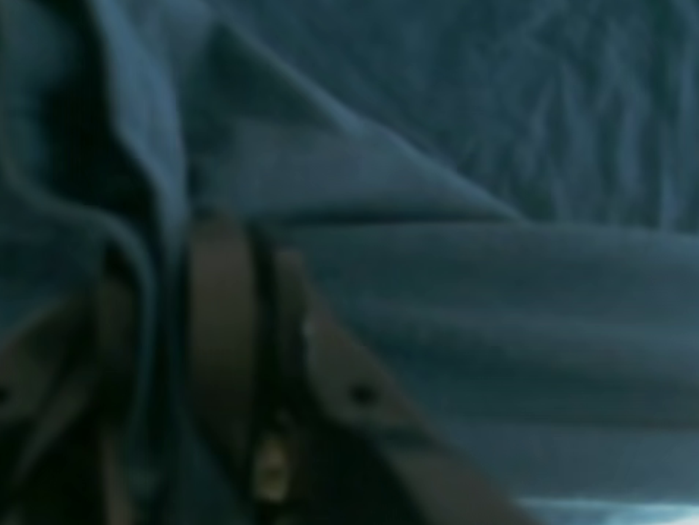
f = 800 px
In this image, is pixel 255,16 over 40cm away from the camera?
no
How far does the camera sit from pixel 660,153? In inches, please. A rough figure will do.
12in
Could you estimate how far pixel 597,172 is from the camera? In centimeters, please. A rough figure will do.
29cm
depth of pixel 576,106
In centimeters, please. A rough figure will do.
29cm
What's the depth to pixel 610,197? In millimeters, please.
288mm
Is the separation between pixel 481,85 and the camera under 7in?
no
